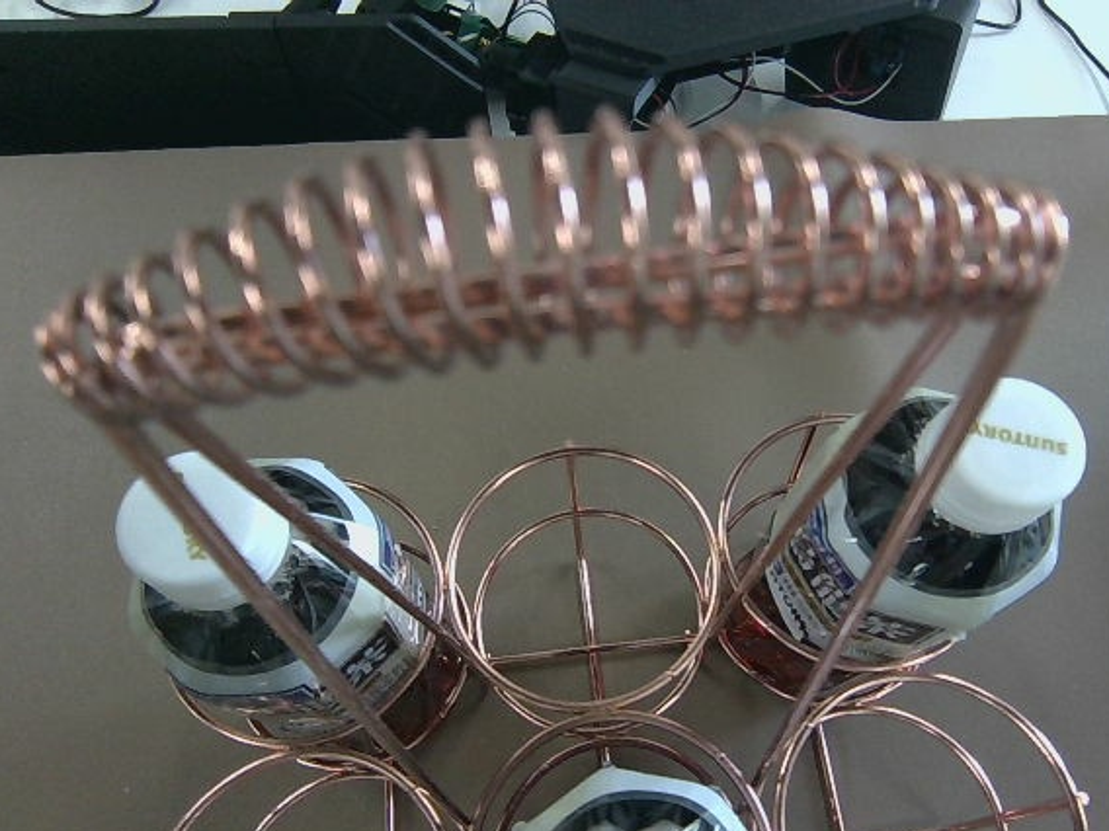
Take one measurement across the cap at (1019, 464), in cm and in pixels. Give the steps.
Actual size ≈ 3.3 cm
Edges: (983, 532), (1056, 396)
Apparent size = √((1056 − 983)² + (532 − 396)²) = 154 px
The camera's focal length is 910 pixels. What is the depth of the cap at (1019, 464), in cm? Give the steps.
Distance = focal length × actual size / apparent size = 910 × 3.3 / 154 = 19.5 cm
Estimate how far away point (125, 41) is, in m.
0.49
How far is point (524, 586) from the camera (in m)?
0.40
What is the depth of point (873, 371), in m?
0.45
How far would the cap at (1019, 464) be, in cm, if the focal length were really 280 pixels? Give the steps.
Distance = focal length × actual size / apparent size = 280 × 3.3 / 154 = 6.0 cm
